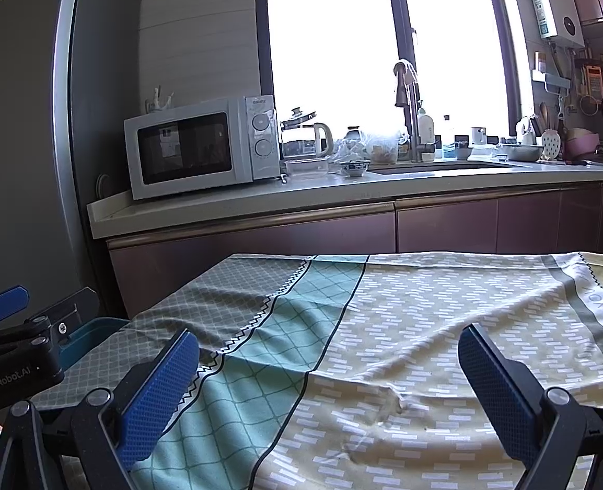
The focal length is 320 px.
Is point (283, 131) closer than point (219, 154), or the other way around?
point (219, 154)

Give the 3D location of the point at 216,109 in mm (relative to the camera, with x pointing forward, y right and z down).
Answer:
(813, -242, -372)

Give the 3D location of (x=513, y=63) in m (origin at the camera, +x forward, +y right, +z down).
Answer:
(1.352, 1.219, -1.077)

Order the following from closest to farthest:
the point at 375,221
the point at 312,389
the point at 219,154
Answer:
the point at 312,389 < the point at 375,221 < the point at 219,154

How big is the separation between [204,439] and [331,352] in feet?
0.460

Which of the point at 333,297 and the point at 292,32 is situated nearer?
the point at 333,297

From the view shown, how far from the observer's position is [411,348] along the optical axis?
263 millimetres

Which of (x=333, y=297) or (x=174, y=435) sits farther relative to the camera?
(x=333, y=297)

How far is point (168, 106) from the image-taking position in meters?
0.996

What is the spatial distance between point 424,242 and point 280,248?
372 mm

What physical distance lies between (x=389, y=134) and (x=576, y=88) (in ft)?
4.742

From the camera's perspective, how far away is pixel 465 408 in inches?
7.44

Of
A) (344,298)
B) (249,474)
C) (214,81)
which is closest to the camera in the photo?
(249,474)

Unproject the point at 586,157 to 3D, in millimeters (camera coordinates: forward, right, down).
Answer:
(1205, 1571, -493)

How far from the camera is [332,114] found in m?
1.346

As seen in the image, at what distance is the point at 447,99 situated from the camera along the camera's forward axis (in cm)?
140.8

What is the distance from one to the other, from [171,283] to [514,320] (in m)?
0.713

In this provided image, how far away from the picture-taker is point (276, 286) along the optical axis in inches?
17.15

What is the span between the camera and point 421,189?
76.0cm

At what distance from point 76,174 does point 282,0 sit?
3.932 ft

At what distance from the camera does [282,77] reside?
128.3 centimetres

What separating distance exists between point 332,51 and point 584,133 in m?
1.475

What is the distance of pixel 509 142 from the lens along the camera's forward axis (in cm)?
141.7
